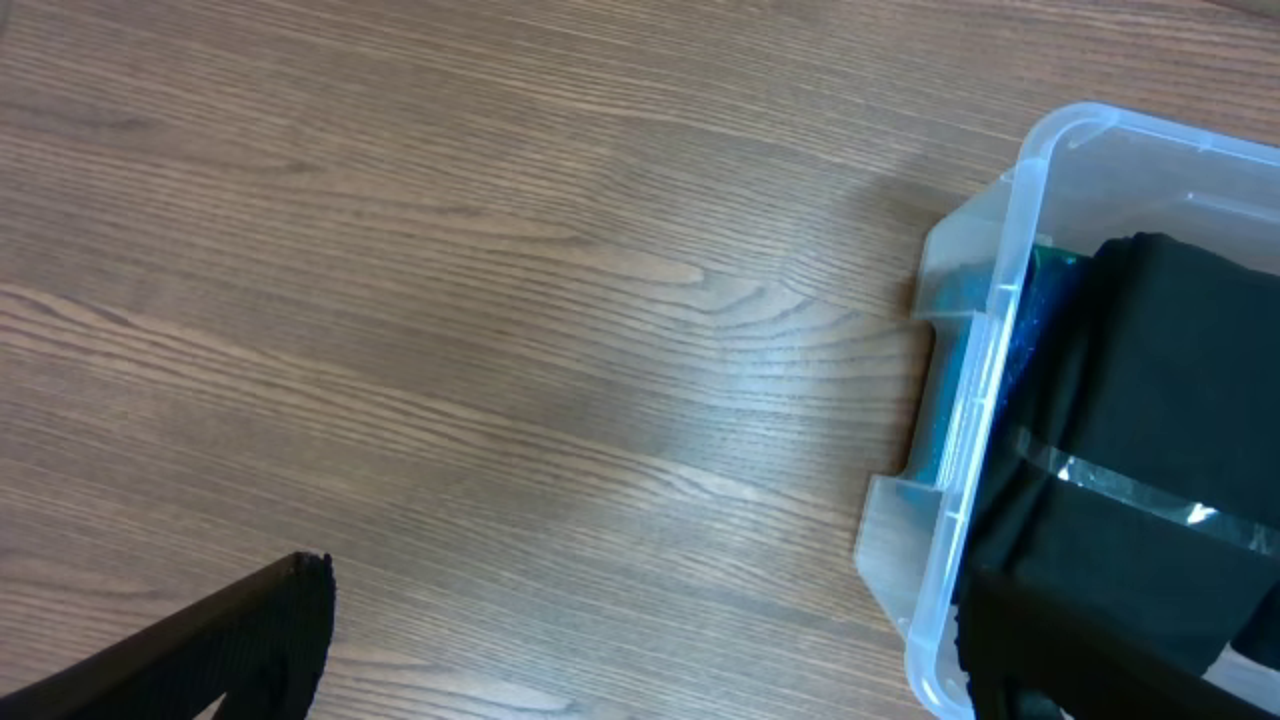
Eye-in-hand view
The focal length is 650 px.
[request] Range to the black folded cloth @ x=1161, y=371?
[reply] ~32.2 centimetres
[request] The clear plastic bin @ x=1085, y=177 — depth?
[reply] ~32.1 centimetres
